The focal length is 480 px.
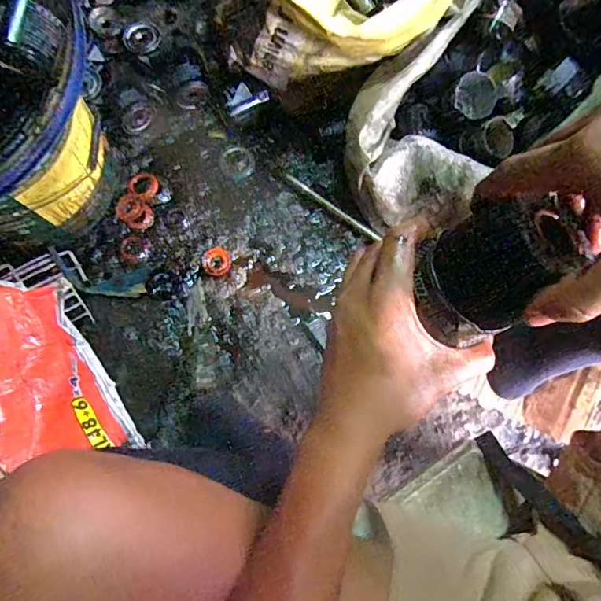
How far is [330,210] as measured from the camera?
33.30 inches

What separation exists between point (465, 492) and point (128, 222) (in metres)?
0.662

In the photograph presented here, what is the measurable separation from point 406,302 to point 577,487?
296 mm

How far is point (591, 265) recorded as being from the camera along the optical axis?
8.63 inches

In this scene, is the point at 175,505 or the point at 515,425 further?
the point at 515,425

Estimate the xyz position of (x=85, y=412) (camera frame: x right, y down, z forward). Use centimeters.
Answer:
(-26.8, 14.0, 59.9)

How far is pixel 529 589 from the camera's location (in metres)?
0.379

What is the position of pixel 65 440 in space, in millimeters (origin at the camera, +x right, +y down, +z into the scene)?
(-271, 161, 554)

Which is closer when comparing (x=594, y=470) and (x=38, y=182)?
(x=594, y=470)

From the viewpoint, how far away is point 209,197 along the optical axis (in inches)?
33.62

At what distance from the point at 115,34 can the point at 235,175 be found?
1.045 feet

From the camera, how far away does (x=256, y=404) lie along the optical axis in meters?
0.771

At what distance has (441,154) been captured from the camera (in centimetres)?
69.9

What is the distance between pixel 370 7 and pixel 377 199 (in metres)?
0.283

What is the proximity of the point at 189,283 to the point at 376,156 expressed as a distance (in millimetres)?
367

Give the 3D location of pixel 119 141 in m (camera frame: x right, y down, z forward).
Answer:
(-0.314, -0.276, 0.836)

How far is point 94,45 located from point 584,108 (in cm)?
79.6

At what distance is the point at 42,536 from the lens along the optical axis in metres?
0.266

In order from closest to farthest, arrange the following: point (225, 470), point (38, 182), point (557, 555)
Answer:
point (557, 555) → point (38, 182) → point (225, 470)

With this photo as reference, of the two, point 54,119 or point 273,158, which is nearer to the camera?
point 54,119

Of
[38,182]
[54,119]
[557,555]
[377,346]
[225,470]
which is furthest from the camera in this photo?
[225,470]

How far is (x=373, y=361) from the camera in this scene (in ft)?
0.954

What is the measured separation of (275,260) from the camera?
83.0 centimetres
